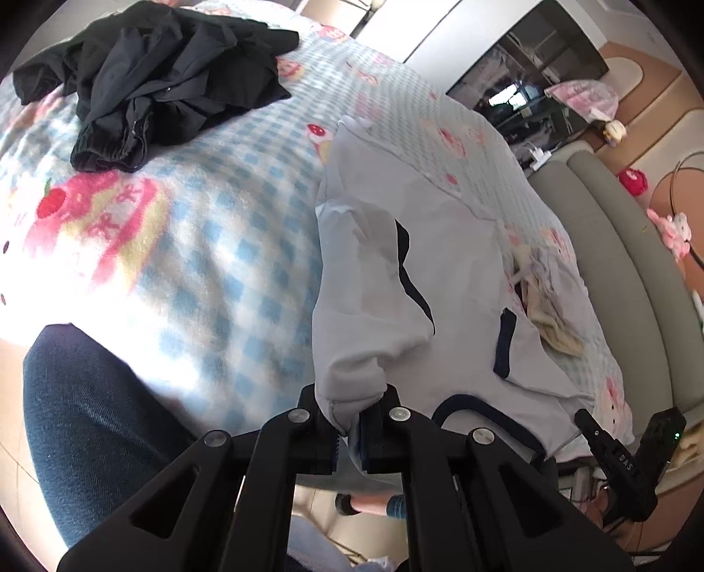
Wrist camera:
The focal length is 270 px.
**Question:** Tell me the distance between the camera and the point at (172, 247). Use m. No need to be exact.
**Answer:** Maybe 0.15 m.

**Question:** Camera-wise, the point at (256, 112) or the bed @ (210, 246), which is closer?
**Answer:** The bed @ (210, 246) sits closer.

